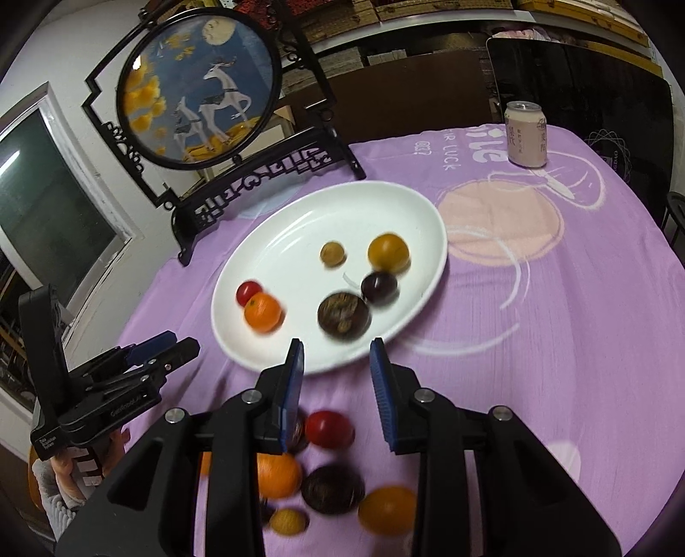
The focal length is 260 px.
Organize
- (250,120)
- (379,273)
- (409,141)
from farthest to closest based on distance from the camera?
(409,141) > (250,120) > (379,273)

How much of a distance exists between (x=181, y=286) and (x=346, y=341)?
0.351 m

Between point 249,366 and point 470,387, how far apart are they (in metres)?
0.168

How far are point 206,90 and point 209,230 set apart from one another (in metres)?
0.306

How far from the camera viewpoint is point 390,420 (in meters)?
0.072

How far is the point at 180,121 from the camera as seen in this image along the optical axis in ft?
1.091

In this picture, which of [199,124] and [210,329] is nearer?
[210,329]

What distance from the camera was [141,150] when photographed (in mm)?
339

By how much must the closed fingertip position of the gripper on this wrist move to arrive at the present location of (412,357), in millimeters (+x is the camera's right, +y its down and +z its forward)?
(55, 22, 60)

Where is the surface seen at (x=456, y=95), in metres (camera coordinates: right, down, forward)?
(0.443, -0.696, 0.744)

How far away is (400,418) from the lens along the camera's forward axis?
0.071 meters

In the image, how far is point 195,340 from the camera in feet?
0.643

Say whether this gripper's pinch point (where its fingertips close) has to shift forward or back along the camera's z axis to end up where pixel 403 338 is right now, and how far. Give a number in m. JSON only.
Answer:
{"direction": "forward", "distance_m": 0.074}

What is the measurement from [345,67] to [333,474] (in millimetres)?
1214

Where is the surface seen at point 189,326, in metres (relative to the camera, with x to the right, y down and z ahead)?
(-0.206, 0.065, 0.317)

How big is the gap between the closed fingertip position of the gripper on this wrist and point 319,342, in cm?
9.4

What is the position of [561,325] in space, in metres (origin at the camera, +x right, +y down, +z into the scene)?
(0.171, 0.036, 0.147)

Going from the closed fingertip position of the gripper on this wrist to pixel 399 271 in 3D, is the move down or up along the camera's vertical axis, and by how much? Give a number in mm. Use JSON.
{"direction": "up", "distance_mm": 45}

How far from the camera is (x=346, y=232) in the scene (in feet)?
1.020

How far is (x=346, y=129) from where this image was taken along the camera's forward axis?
1.011 meters

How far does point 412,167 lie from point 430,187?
7.7 centimetres

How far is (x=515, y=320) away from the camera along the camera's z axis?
17.0 centimetres

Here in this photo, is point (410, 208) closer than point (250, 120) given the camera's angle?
Yes

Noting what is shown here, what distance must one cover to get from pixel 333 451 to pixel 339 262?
0.185 m

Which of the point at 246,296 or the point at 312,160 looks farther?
the point at 312,160

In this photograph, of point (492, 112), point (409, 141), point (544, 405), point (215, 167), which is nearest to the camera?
point (544, 405)

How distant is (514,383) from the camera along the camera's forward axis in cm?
14.2
